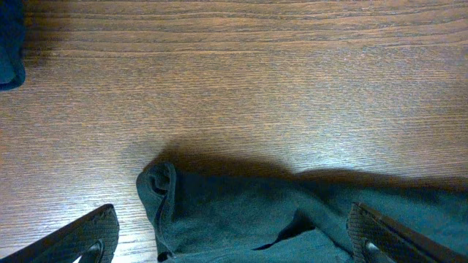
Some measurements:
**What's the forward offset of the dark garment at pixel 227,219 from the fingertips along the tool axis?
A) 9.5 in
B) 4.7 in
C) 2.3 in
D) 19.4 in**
C

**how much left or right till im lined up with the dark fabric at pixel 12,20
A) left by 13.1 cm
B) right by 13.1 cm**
A

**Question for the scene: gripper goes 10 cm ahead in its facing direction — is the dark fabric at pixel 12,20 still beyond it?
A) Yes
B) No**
B

